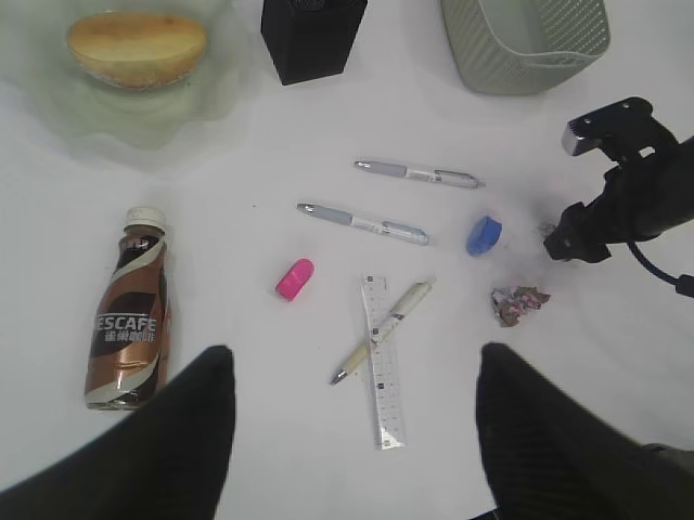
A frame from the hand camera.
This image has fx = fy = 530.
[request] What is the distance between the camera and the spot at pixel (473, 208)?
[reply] The spot at pixel (473, 208) sits about 22.7 inches away.
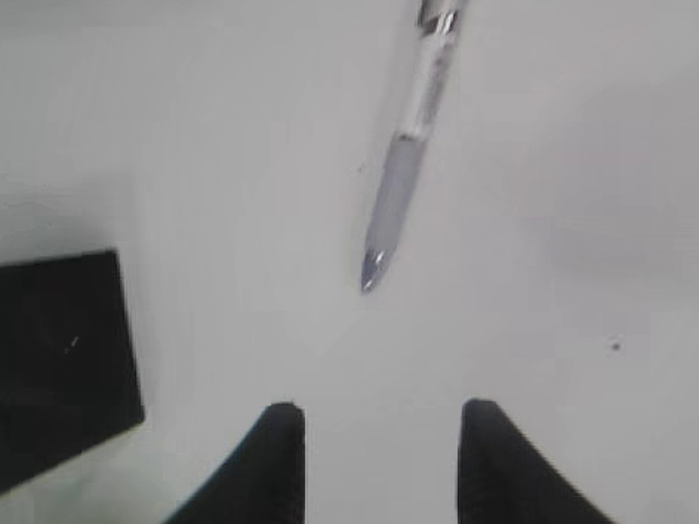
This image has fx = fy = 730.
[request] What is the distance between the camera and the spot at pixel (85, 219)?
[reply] The spot at pixel (85, 219) sits about 12.0 inches away.
